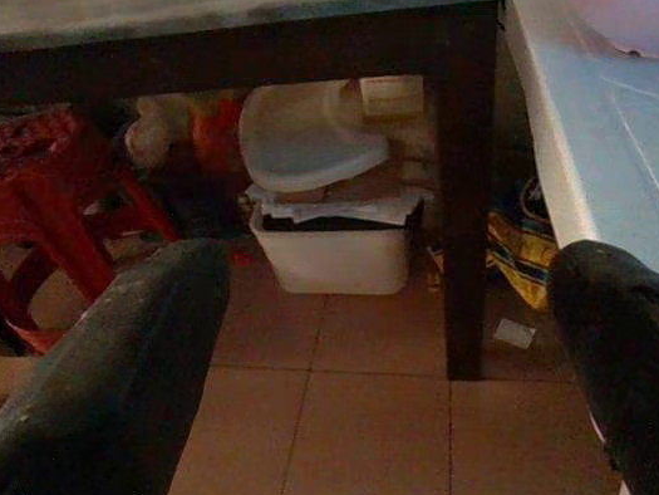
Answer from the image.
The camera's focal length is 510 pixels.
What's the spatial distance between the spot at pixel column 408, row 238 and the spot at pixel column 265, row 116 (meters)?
0.422 m
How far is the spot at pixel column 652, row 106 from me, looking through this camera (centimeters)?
24.3 cm
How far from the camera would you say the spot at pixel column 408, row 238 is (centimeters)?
94.8 cm
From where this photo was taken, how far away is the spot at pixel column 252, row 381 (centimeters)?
98.5 cm
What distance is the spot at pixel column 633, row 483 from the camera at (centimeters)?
7.2 cm
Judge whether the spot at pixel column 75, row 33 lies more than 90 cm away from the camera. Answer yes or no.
no
